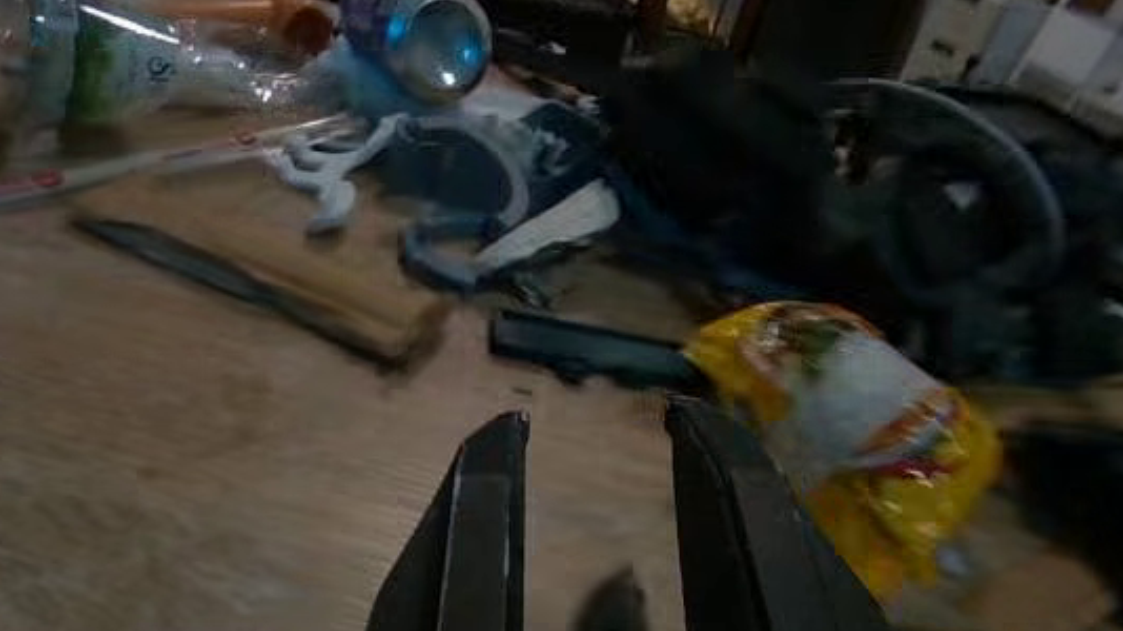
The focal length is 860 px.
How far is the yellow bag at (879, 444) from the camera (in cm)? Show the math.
Real size: about 8.8 cm
Opposite edges: (771, 304), (950, 535)
Size in the image = sqrt((950 - 771)^2 + (535 - 304)^2) = 292 px
Depth = focal length * real size / size in the image = 860 * 8.8 / 292 = 25.9 cm
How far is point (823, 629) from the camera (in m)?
0.070
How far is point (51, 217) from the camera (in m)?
0.316
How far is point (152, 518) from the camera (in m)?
0.207
